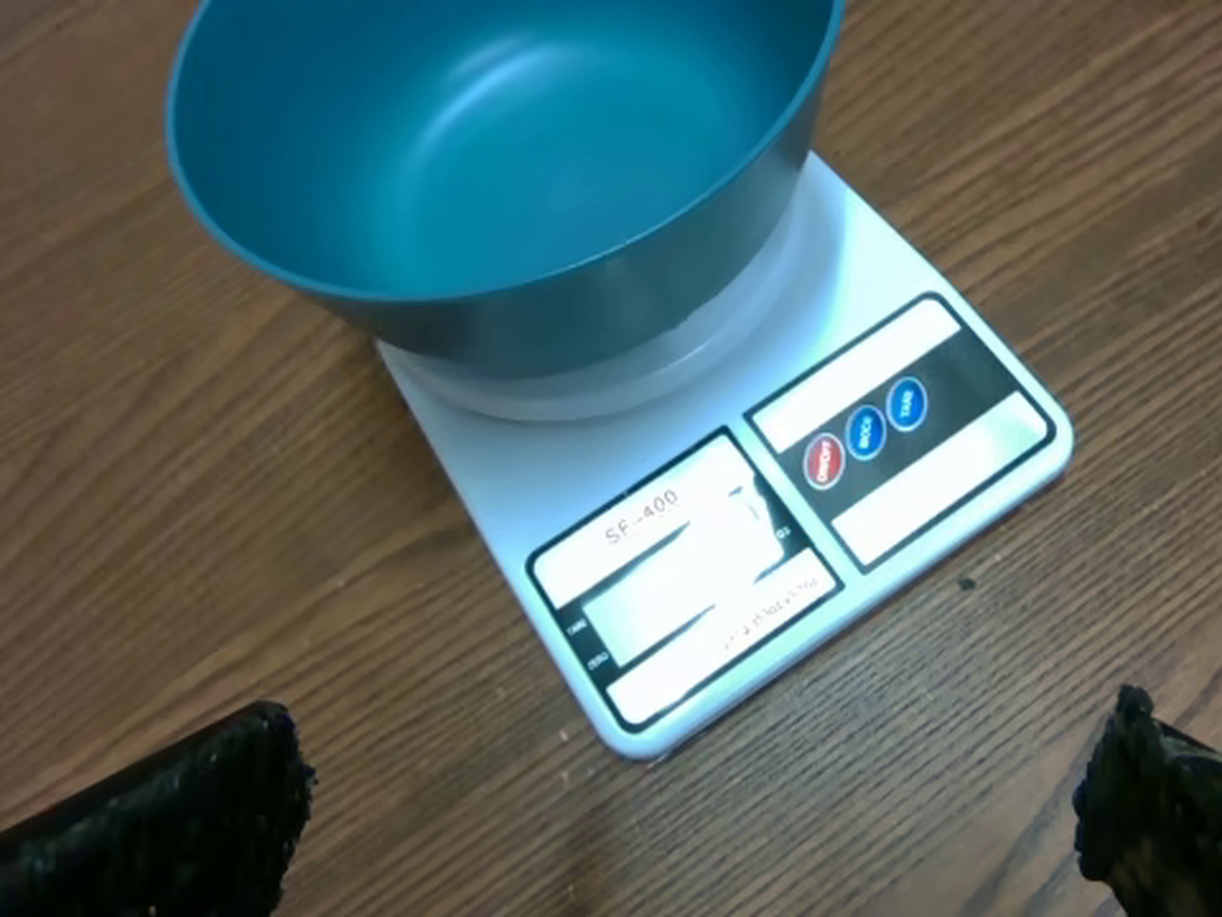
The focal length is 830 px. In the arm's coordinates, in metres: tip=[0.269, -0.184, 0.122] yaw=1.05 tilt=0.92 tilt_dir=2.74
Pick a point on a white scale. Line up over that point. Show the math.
White scale: pixel (716, 485)
Where the gripper would land: (779, 814)
Offset right in the image ~ -0.013 m
Offset up in the image ~ 0.083 m
Image right, in the arm's axes = (cos(yaw), sin(yaw)) = (cos(1.05), sin(1.05)) = (0.498, 0.867)
Image up, in the arm's axes = (-sin(yaw), cos(yaw)) = (-0.867, 0.498)
Move = offset right * image right + offset up * image up = -0.013 * (0.498, 0.867) + 0.083 * (-0.867, 0.498) = (-0.078, 0.030) m
New position = tip + move = (0.269, -0.184) + (-0.078, 0.030) = (0.191, -0.154) m
Length of the move = sqrt((-0.078)**2 + 0.030**2) = 0.084 m
Lined up already (within 0.02 m)? 0.084 >= 0.02, so no
